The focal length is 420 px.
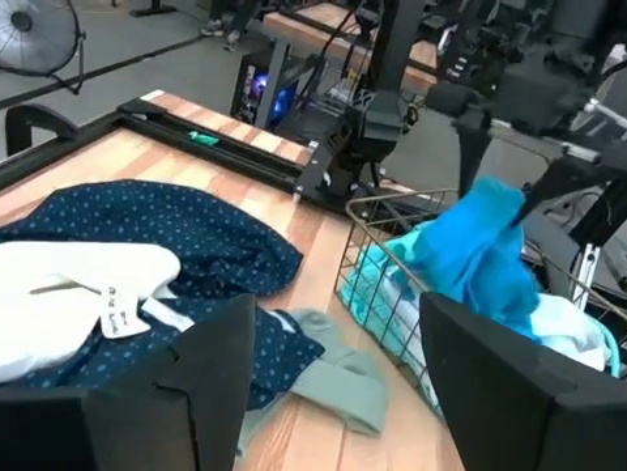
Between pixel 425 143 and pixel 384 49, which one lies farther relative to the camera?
pixel 425 143

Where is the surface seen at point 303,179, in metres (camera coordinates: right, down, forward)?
(-0.016, -0.089, 0.684)

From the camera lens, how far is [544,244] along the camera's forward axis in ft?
1.840

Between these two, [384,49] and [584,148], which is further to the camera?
[384,49]

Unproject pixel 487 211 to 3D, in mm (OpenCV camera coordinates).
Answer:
(161, -22, 395)

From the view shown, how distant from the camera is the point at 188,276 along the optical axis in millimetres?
441

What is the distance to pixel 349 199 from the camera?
672 millimetres

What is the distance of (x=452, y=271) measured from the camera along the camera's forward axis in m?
0.398

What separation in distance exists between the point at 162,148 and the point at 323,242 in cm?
30.4

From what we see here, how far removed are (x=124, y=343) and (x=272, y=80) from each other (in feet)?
6.283

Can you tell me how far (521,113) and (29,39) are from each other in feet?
9.692

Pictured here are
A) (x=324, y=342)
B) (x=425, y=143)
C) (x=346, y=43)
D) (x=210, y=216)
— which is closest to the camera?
(x=324, y=342)

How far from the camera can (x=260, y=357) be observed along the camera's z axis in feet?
1.170

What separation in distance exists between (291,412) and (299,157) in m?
0.509

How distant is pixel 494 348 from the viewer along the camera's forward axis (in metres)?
0.074

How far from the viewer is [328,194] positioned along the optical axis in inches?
26.35

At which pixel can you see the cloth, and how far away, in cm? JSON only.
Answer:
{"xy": [485, 255], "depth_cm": 38.9}

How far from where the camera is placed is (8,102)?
89.64 inches
